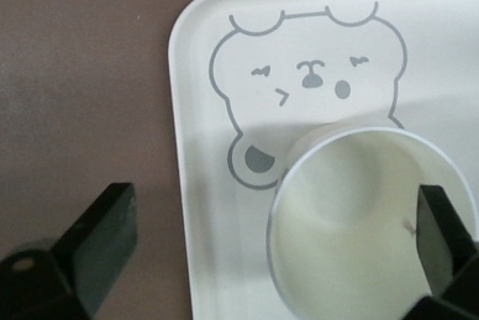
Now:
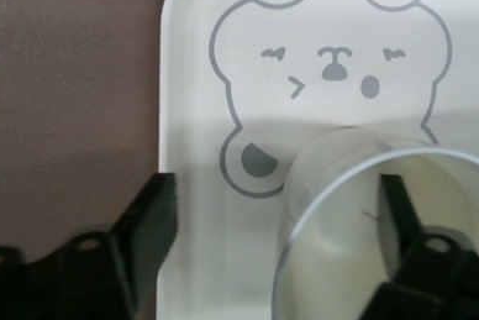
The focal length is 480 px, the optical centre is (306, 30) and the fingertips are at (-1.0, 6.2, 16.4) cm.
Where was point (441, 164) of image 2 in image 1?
[393, 141]
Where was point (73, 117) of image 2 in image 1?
[108, 141]
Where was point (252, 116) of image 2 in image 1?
[250, 124]
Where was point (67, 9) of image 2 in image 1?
[94, 55]
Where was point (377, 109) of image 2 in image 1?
[350, 107]
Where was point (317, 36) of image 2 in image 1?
[295, 53]
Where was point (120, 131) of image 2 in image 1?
[146, 148]
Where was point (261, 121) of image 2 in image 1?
[257, 127]
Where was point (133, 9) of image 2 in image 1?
[146, 49]
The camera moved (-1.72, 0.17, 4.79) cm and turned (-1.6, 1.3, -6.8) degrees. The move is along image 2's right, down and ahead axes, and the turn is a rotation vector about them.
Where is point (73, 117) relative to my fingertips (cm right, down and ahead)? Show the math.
In image 1: (108, 141)
Lens distortion: small
Without the rotation = (108, 141) rotated by (1.6, -1.3, 6.8) degrees = (85, 103)
Disparity in y = 103 - 117 = -14 px
Pixels from centre = 103 - 30 = 73 px
Depth = (focal length * move down - pixels from centre * move ahead) / disparity = (480 * 0.17 - 73 * 4.79) / (-14) = (81.6 - 349.67) / (-14) = -268.07 / (-14) = 19.1 cm
Right of the camera = (x - centre x) * depth / focal length = (73 - 306) * 19.1 / 480 = -9.3 cm
Down from the camera = (y - centre y) * depth / focal length = (117 - 30) * 19.1 / 480 = 3.5 cm
From the fingertips = (right, down, depth) - fingertips = (-9.3, 3.5, 19.1) - (-1.0, 6.2, 16.4) = (-8.3, -2.7, 2.7) cm
Between the fingers? no
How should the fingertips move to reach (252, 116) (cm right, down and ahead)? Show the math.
In image 1: (250, 124)
Lens distortion: small
Without the rotation = (250, 124) rotated by (1.6, -1.3, 6.8) degrees = (229, 103)
Disparity in x = 229 - 252 = -23 px
Pixels from centre = 229 - 306 = -77 px
Depth = (focal length * move right - pixels from centre * move ahead) / disparity = (480 * (-1.72) - (-77) * 4.79) / (-23) = (-825.6 - (-368.83)) / (-23) = -456.77 / (-23) = 19.9 cm
Right of the camera = (x - centre x) * depth / focal length = (252 - 306) * 19.9 / 480 = -2.2 cm
Down from the camera = (y - centre y) * depth / focal length = (116 - 30) * 19.9 / 480 = 3.6 cm
From the fingertips = (right, down, depth) - fingertips = (-2.2, 3.6, 19.9) - (-1.0, 6.2, 16.4) = (-1.2, -2.6, 3.5) cm
Between the fingers? no
